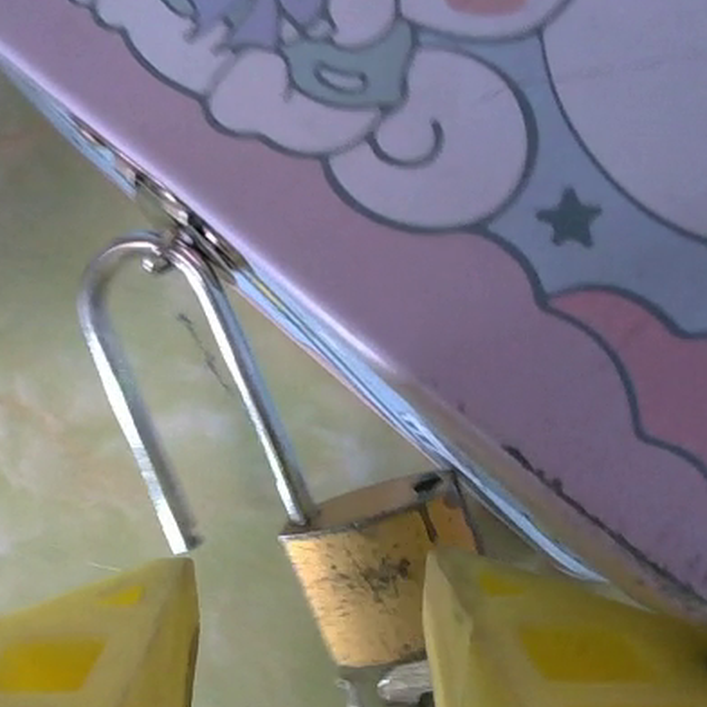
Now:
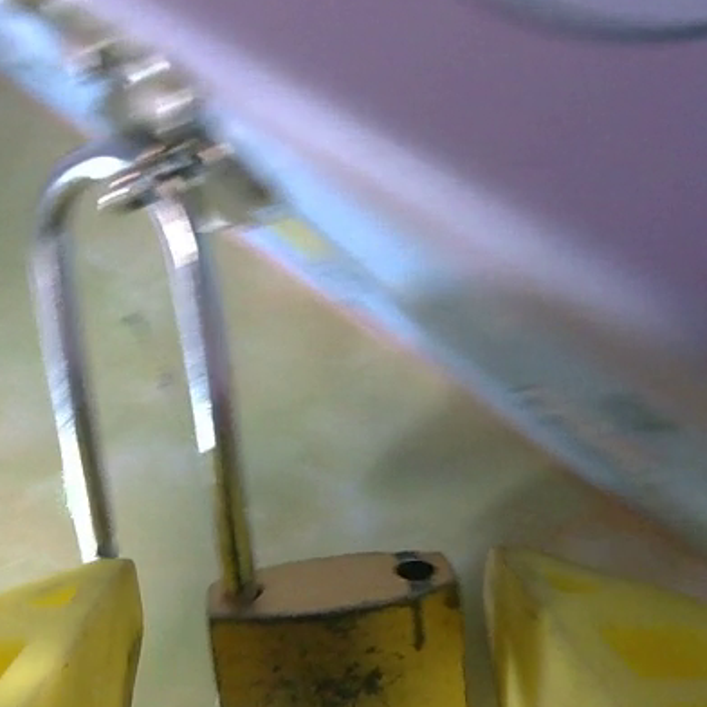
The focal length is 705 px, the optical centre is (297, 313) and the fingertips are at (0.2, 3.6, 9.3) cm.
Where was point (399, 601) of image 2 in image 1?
[409, 508]
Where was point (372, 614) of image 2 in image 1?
[390, 519]
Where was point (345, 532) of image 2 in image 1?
[349, 475]
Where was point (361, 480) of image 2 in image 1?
[357, 436]
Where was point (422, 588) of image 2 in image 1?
[426, 497]
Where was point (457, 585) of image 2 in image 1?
[452, 492]
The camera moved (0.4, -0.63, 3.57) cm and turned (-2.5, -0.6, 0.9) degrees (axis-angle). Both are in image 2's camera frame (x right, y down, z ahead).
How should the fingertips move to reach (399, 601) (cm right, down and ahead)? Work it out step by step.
Match in image 1: (409, 508)
Lens distortion: small
With the camera's turn undone = (409, 508) rotated by (2.5, 0.6, -0.9) degrees = (418, 474)
Parallax in y = 474 - 601 = -127 px
Pixels from centre = 474 - 313 = 161 px
Depth = (focal length * move down - pixels from centre * move ahead) / parallax = (705 * (-0.63) - 161 * 3.57) / (-127) = (-444.15 - 574.77) / (-127) = -1018.92 / (-127) = 8.0 cm
Right of the camera = (x - centre x) * depth / focal length = (399 - 297) * 8.0 / 705 = 1.2 cm
Down from the camera = (y - centre y) * depth / focal length = (601 - 313) * 8.0 / 705 = 3.3 cm
From the fingertips = (right, down, depth) - fingertips = (1.2, 3.3, 8.0) - (0.2, 3.6, 9.3) = (1.0, -0.3, -1.3) cm
Between the fingers? yes
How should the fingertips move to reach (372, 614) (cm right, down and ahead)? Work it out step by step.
Match in image 1: (390, 519)
Lens distortion: small
With the camera's turn undone = (390, 519) rotated by (2.5, 0.6, -0.9) degrees = (399, 485)
Parallax in y = 485 - 614 = -129 px
Pixels from centre = 485 - 313 = 172 px
Depth = (focal length * move down - pixels from centre * move ahead) / parallax = (705 * (-0.63) - 172 * 3.57) / (-129) = (-444.15 - 614.04) / (-129) = -1058.19 / (-129) = 8.2 cm
Right of the camera = (x - centre x) * depth / focal length = (372 - 297) * 8.2 / 705 = 0.9 cm
Down from the camera = (y - centre y) * depth / focal length = (614 - 313) * 8.2 / 705 = 3.5 cm
From the fingertips = (right, down, depth) - fingertips = (0.9, 3.5, 8.2) - (0.2, 3.6, 9.3) = (0.7, -0.1, -1.1) cm
Between the fingers? yes
